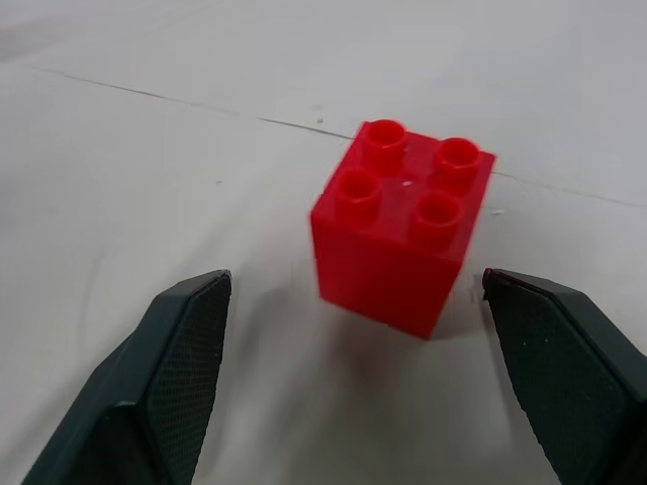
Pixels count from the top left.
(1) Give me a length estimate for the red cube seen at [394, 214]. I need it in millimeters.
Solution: 45 mm.
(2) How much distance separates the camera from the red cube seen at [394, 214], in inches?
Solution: 3.1 in.
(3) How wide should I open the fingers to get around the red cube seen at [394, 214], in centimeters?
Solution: 3.0 cm.
